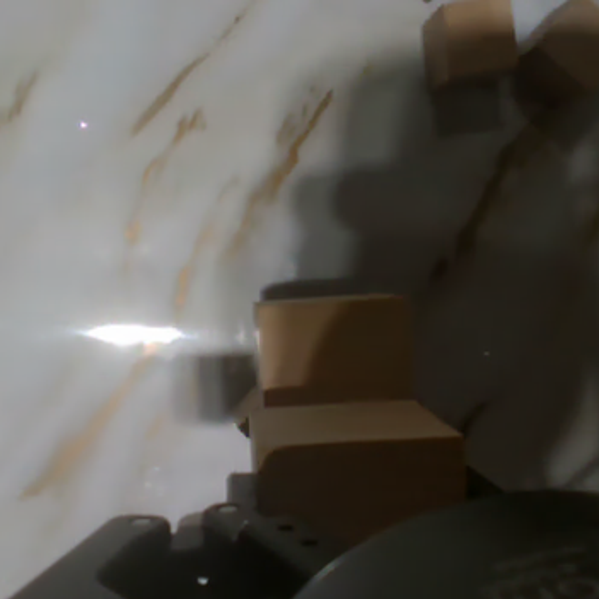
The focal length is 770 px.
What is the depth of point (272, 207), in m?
0.351
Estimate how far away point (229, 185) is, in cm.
35.1
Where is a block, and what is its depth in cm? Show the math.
Pixel: (468, 33)
Edge pixels: (424, 48), (514, 36)
Size in pixels = √((514 - 424)² + (48 - 36)²) = 91 px
True size ≈ 3.7 cm
Distance = focal length · true size / size in pixels = 770 · 3.7 / 91 = 31.3 cm
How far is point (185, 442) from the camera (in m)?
0.354
